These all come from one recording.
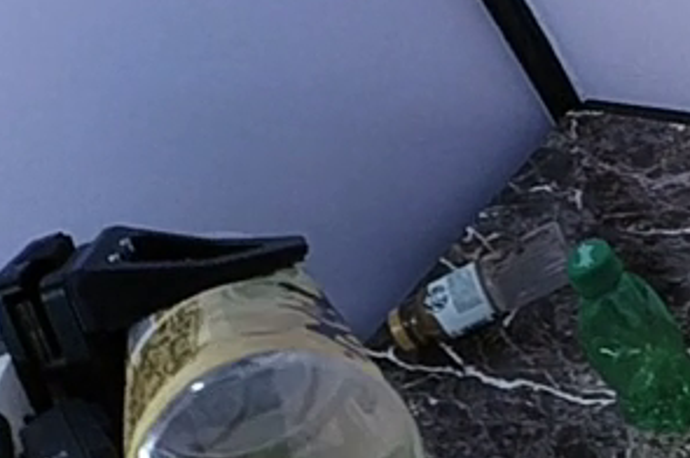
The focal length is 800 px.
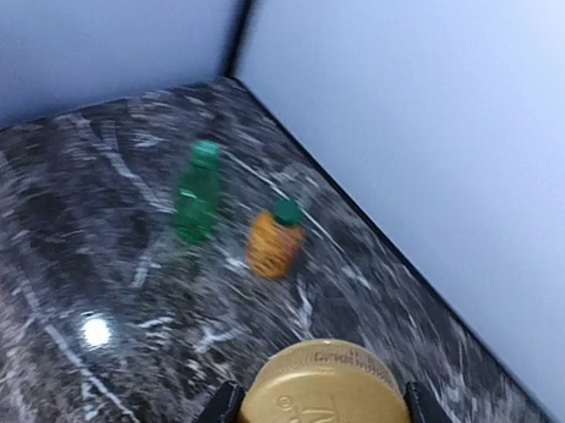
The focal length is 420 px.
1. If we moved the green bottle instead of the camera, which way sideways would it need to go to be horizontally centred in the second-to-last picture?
Left.
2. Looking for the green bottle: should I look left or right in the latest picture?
Left.
